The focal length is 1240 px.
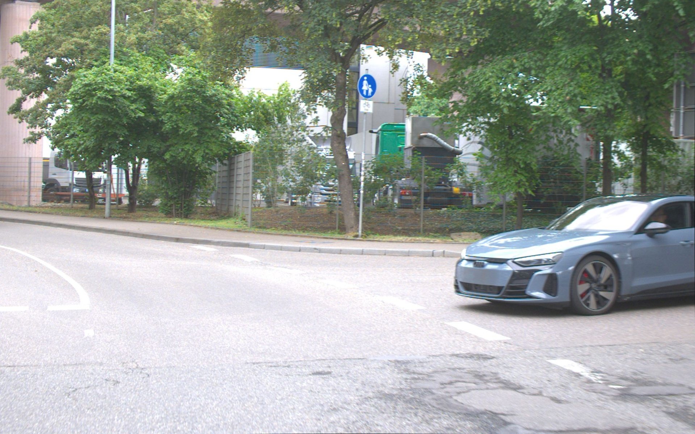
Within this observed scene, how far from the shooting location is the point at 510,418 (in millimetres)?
8291

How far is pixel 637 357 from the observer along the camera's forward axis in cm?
1114

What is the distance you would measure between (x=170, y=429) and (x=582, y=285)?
24.4ft

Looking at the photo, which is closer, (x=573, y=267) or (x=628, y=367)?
(x=628, y=367)

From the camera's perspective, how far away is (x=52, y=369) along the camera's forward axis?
35.1 feet

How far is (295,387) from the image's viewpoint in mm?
9497

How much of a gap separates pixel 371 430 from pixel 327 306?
26.5ft

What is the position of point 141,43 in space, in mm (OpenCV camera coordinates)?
(-6904, -5694, 42015)

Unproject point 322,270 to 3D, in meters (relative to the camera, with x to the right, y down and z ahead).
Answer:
(-0.40, 1.00, 21.54)

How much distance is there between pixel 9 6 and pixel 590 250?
46.7m

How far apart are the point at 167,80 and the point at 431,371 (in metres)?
30.6

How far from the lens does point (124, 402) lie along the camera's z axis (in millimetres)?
8818

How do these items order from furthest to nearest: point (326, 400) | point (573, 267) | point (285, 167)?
point (285, 167)
point (573, 267)
point (326, 400)

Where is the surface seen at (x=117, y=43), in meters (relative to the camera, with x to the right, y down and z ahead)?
(-8.07, -5.94, 43.86)

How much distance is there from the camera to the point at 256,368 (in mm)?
10677

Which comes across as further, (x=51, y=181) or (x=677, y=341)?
(x=51, y=181)

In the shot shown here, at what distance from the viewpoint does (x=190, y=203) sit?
41858mm

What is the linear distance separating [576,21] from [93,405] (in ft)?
73.4

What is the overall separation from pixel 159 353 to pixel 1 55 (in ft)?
163

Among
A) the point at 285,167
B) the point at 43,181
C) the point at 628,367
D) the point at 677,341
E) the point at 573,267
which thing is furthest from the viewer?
the point at 43,181

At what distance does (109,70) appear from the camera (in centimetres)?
3927

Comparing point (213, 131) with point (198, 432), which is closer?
point (198, 432)

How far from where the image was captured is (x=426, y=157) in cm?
3805
